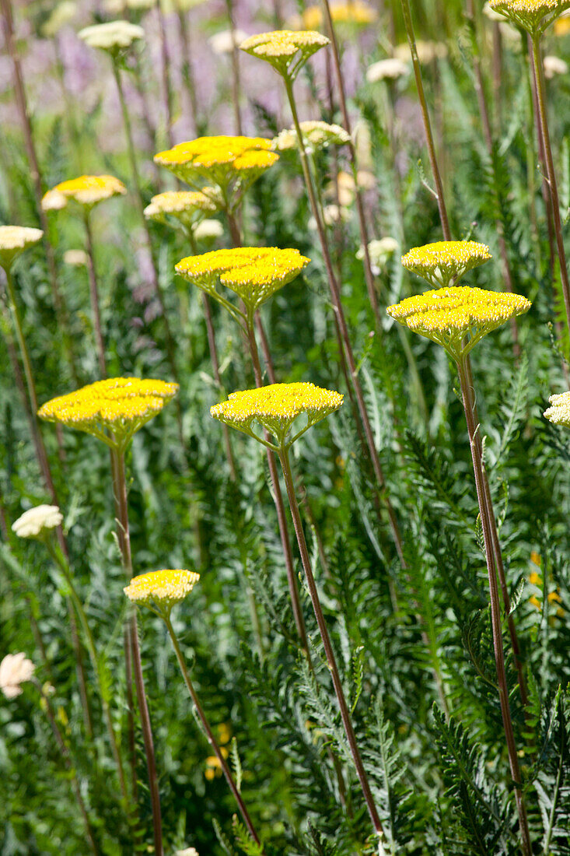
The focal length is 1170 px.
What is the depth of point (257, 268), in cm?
81.9
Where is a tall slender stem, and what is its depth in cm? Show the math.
Position in the image: (345, 331)
Opposite edges: (287, 77), (403, 563)
Apparent size = sqrt((403 - 287)^2 + (563 - 77)^2) = 500 px
Real size: about 42.8 cm
Depth = focal length * real size / apparent size = 1170 * 42.8 / 500 = 100.2 cm
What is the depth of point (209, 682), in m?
1.064
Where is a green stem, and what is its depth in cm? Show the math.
Position in the image: (326, 644)
Opposite edges: (282, 443), (379, 836)
Apparent size = sqrt((379 - 282)^2 + (836 - 443)^2) = 405 px
Real size: about 27.2 cm
Depth = focal length * real size / apparent size = 1170 * 27.2 / 405 = 78.6 cm
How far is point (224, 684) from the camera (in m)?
1.104
